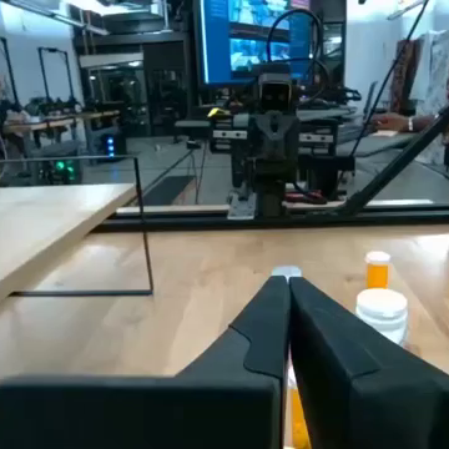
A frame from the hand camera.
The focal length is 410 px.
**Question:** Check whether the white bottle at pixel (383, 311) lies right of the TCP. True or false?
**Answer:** True.

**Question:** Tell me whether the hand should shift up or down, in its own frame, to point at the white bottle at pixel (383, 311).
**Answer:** Down.

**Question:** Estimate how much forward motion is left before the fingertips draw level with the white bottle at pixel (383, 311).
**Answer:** 17.1 centimetres.

